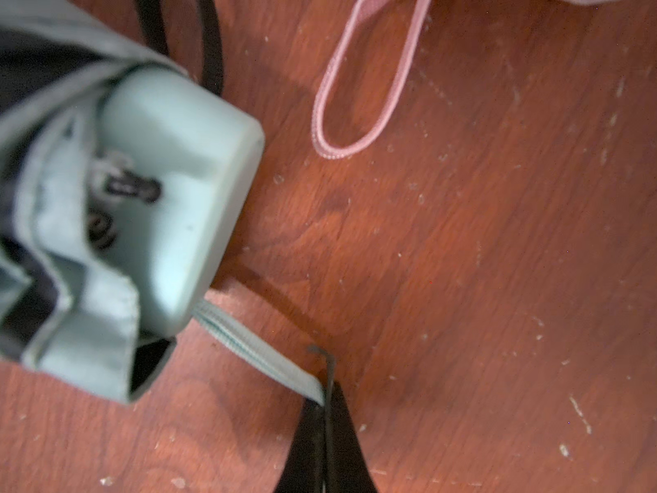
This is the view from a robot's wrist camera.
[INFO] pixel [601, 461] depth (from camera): 11.1 cm
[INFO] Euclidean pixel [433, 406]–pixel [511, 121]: 9.3 cm
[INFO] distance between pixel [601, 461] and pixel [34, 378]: 21.2 cm
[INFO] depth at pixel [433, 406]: 10.1 cm
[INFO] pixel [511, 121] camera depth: 8.3 cm
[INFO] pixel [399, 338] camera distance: 9.5 cm
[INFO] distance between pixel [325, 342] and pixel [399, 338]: 2.6 cm
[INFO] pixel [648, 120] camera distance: 8.5 cm
